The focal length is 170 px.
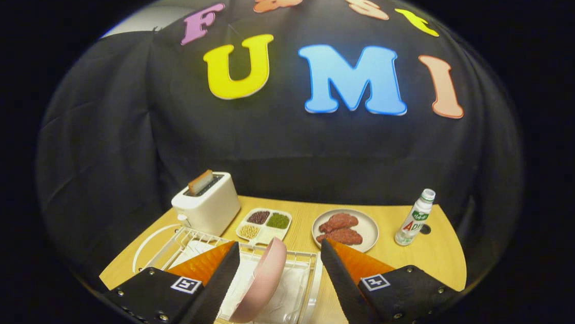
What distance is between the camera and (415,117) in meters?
0.439

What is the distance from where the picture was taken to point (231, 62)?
0.489 metres

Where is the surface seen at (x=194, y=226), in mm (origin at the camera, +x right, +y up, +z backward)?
(-259, -198, -382)

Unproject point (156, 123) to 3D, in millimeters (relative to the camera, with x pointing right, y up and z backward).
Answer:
(-670, 250, -656)

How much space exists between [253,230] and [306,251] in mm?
174

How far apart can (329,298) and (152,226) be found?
65.7cm

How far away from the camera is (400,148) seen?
50.0cm

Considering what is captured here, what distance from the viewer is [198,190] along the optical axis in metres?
0.420

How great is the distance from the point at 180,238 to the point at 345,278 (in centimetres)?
52.0

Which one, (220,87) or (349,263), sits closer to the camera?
(349,263)

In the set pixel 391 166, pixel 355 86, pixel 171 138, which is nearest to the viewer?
pixel 355 86

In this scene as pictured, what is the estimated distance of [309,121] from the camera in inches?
21.52

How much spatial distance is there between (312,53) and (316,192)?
0.587 metres

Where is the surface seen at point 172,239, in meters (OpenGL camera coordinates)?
(-0.301, -0.223, -0.315)

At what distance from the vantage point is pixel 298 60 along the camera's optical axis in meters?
0.462

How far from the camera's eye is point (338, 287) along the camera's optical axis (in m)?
0.078

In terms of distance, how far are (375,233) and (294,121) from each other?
0.474 meters

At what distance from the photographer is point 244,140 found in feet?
2.031

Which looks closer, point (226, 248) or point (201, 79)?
point (226, 248)

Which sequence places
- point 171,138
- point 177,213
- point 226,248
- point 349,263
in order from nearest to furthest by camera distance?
1. point 349,263
2. point 226,248
3. point 177,213
4. point 171,138

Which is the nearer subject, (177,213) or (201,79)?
(177,213)

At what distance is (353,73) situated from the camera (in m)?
0.442

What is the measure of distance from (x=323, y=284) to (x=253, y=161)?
534 mm
